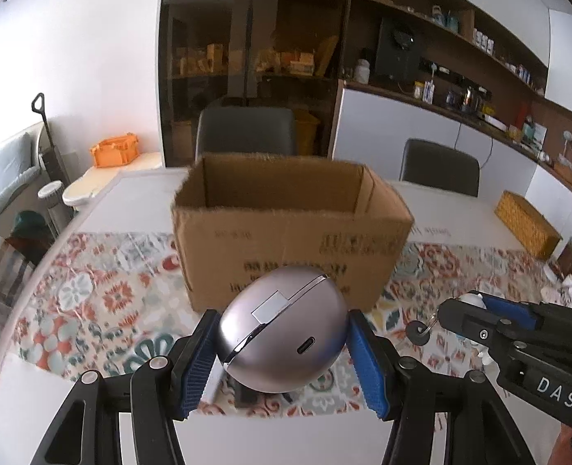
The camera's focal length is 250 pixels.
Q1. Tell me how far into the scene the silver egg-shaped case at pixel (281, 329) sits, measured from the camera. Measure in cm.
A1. Close to 9.2 cm.

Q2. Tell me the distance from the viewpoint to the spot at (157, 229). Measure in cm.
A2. 42.2 cm.

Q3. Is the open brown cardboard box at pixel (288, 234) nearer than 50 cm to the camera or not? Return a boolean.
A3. True

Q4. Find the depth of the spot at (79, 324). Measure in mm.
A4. Close to 242 mm.

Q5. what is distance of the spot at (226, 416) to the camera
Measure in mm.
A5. 195 mm or so.

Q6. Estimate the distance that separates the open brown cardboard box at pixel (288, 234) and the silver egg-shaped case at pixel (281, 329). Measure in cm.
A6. 13.4 cm or so.

